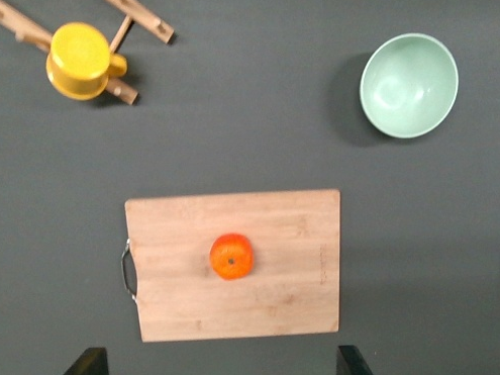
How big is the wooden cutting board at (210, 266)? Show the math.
True size ~ 32.3 cm
Edges: (136, 271), (338, 260)
Size in the image = sqrt((338 - 136)**2 + (271 - 260)**2) = 202 px
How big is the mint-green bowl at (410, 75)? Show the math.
True size ~ 13.5 cm
Edges: (375, 51), (443, 119)
Size in the image = sqrt((443 - 375)**2 + (119 - 51)**2) = 96 px
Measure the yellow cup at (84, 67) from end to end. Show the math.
True size ~ 8.5 cm
Edges: (53, 35), (104, 88)
Size in the image = sqrt((104 - 53)**2 + (88 - 35)**2) = 74 px
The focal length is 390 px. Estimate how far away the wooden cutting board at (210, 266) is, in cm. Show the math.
Distance = focal length * true size / size in the image = 390 * 32.3 / 202 = 62.4 cm
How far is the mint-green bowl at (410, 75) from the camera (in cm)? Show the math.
Distance = focal length * true size / size in the image = 390 * 13.5 / 96 = 54.8 cm
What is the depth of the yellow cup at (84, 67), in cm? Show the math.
Distance = focal length * true size / size in the image = 390 * 8.5 / 74 = 44.8 cm
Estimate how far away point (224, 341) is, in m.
0.669
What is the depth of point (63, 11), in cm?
54.6
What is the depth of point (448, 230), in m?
0.634
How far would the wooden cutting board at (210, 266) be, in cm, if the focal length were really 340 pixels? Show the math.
Distance = focal length * true size / size in the image = 340 * 32.3 / 202 = 54.4 cm
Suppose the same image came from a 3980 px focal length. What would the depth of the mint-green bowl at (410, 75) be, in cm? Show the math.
Distance = focal length * true size / size in the image = 3980 * 13.5 / 96 = 559.7 cm
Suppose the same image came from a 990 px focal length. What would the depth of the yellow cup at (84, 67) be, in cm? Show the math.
Distance = focal length * true size / size in the image = 990 * 8.5 / 74 = 113.7 cm
